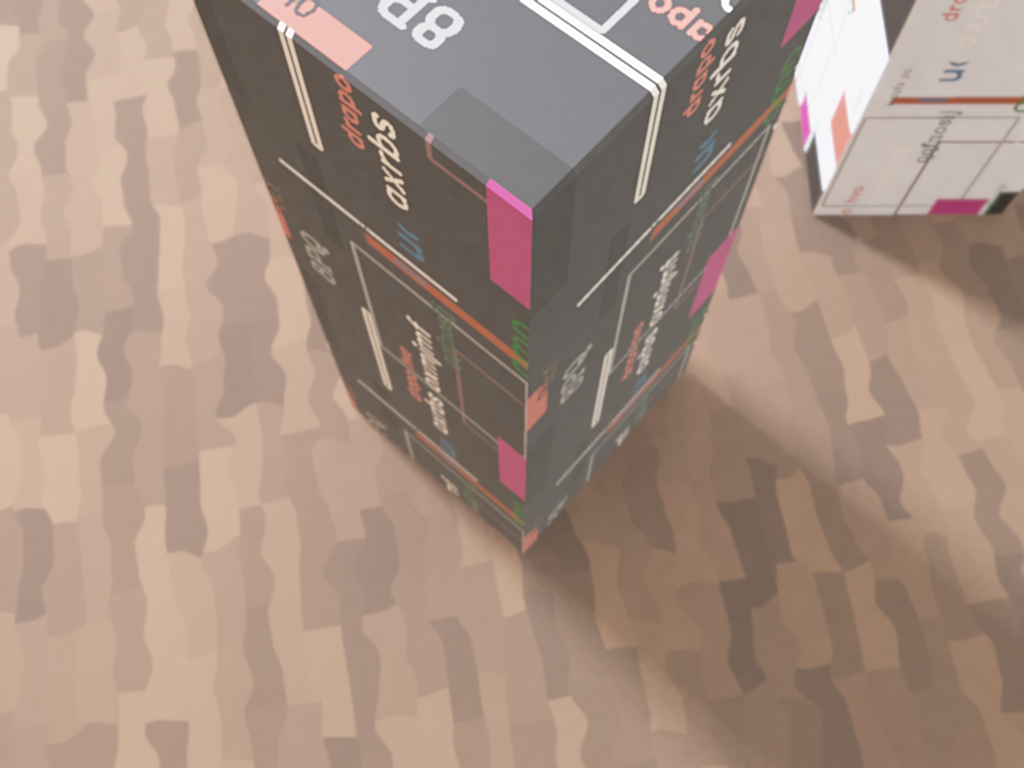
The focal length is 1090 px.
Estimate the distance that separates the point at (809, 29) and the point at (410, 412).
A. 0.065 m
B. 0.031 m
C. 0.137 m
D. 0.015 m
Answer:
C.
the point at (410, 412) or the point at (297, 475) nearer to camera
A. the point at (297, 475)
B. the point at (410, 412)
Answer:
B.
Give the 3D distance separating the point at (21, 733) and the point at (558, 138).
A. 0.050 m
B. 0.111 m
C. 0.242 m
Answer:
C.
